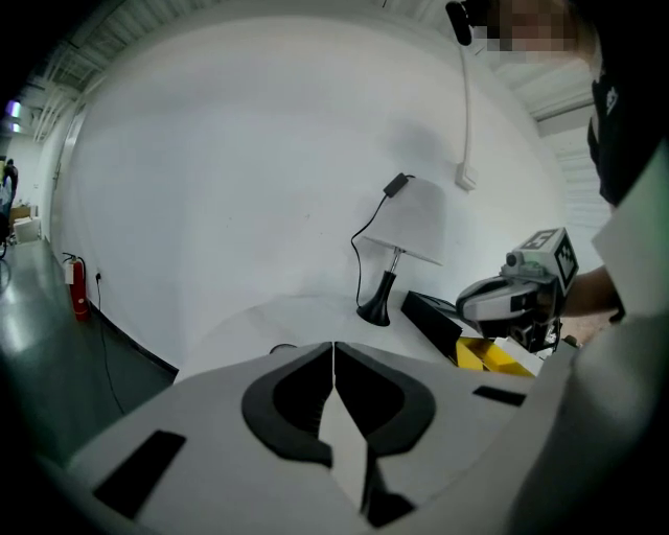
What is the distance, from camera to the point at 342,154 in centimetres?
43.3

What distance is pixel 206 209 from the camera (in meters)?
0.423

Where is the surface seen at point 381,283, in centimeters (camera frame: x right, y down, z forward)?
(12.9, 4.6, 40.7)

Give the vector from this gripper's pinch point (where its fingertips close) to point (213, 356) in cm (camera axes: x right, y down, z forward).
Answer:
(-15.7, 6.1, 4.4)

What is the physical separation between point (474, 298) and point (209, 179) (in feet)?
2.325

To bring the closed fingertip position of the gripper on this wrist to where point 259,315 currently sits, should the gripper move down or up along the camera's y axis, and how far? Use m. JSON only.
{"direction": "down", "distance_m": 0.040}

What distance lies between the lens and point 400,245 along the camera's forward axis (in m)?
0.291

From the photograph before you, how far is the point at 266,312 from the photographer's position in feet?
0.960

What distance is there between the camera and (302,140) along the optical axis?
413mm

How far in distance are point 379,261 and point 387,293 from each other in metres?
0.145

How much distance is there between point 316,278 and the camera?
0.502m

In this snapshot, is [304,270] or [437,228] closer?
[437,228]

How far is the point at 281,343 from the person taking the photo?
0.742 feet

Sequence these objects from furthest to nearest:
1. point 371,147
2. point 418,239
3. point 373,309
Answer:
point 371,147, point 373,309, point 418,239

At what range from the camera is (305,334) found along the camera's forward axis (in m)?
0.266

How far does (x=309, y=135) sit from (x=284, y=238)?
1.129 ft

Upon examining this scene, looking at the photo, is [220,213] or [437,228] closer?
[437,228]

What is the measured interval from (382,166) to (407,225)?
290mm

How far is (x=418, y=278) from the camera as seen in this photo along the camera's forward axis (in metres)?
0.543

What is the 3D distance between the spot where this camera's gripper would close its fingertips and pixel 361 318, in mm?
306

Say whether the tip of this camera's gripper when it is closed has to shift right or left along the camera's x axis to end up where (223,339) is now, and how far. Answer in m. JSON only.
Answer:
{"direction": "left", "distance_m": 0.165}

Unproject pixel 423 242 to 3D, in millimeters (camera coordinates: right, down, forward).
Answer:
(180, -46, 283)

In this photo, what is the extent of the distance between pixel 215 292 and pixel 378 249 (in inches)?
22.93

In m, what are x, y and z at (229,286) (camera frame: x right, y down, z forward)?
(-0.350, 0.070, 0.478)

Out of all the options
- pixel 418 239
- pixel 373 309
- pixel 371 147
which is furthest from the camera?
pixel 371 147

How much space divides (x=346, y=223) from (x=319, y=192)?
12.6cm

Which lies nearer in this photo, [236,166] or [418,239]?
[418,239]
